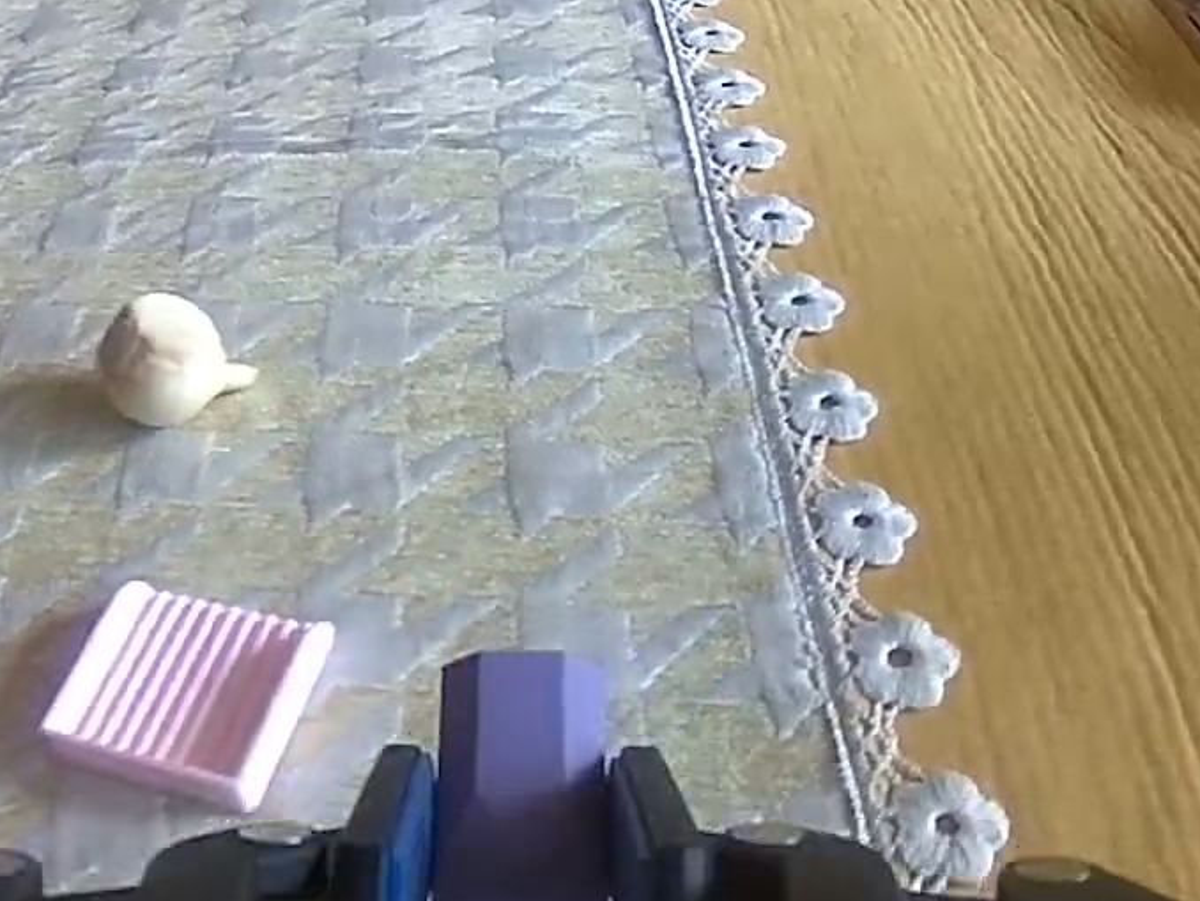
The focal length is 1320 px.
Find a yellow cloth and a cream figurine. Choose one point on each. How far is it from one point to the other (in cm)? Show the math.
Yellow cloth: at (1174, 415), depth ~ 28.0 cm
Cream figurine: at (165, 361), depth ~ 28.0 cm
Offset across the image ~ 22.9 cm
Depth offset = 28.0 - 28.0 = 0.0 cm
Straight-line distance = sqrt(offset across the image**2 + depth offset**2) = sqrt(22.9**2 + 0.0**2) = 22.9 cm
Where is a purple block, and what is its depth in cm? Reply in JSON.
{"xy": [519, 804], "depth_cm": 13.0}
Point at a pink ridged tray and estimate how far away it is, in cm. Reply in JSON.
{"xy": [192, 689], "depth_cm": 23.6}
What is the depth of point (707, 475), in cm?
27.6
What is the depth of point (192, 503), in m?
0.279
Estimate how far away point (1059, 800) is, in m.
0.215
